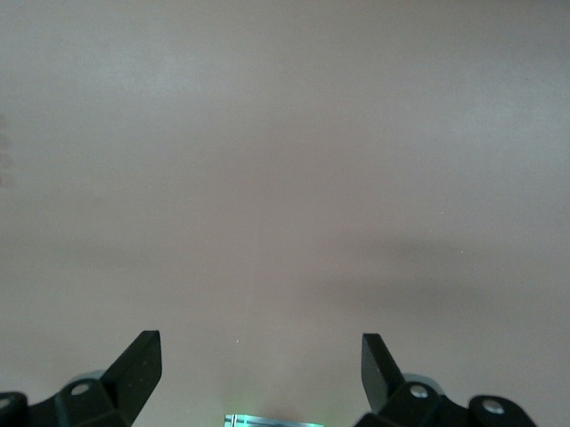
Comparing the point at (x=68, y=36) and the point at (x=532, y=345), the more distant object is the point at (x=532, y=345).
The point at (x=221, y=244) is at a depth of 589 mm.
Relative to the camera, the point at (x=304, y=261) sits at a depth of 595 mm.
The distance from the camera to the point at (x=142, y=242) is 589 mm.
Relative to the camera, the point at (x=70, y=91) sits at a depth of 539 mm.
